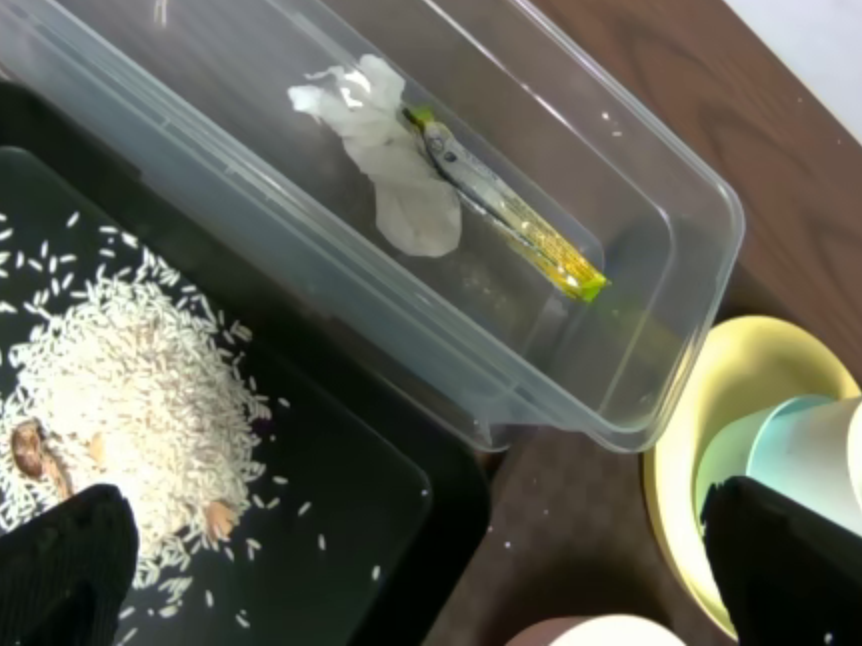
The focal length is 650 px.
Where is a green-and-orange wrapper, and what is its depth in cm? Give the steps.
Pixel: (515, 233)
Opposite edges: (410, 121), (595, 295)
Apparent span = √((595 − 410)² + (295 − 121)²) = 254 px
True span ≈ 12.7 cm
Depth = focal length × true span ÷ apparent span = 650 × 12.7 ÷ 254 = 32.5 cm
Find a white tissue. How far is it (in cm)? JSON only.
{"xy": [381, 149], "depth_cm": 29.8}
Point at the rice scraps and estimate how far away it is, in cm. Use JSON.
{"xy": [133, 397], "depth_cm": 26.3}
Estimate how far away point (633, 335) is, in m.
0.29
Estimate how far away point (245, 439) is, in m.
0.28
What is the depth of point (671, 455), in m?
0.35
